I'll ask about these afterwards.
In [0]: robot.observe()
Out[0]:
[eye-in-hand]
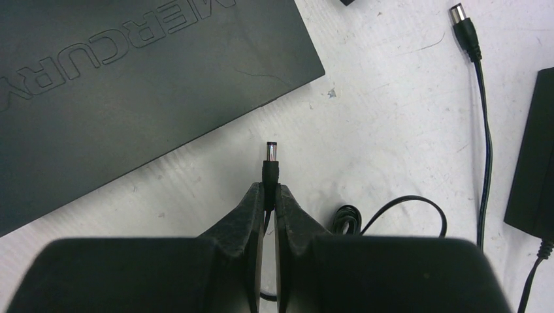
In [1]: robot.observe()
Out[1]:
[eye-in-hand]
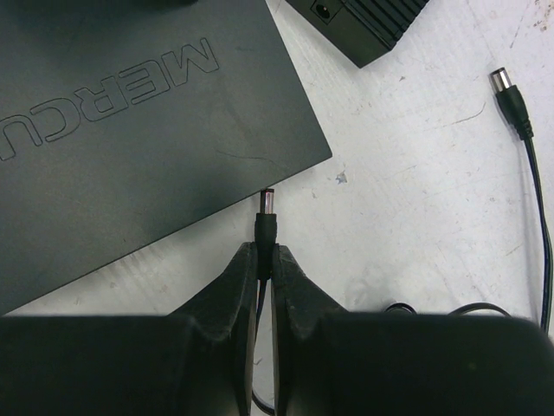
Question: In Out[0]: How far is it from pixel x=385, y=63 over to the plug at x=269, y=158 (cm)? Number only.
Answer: 8.7

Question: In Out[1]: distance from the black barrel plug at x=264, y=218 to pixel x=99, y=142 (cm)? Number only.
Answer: 6.2

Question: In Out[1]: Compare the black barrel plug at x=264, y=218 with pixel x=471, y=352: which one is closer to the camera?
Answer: pixel x=471, y=352

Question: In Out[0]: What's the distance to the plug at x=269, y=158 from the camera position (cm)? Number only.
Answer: 14.5

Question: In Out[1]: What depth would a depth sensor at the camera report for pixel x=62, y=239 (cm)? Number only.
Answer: 11.9

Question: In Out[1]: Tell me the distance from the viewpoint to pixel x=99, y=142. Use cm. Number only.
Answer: 12.0

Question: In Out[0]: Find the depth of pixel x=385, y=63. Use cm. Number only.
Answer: 16.2

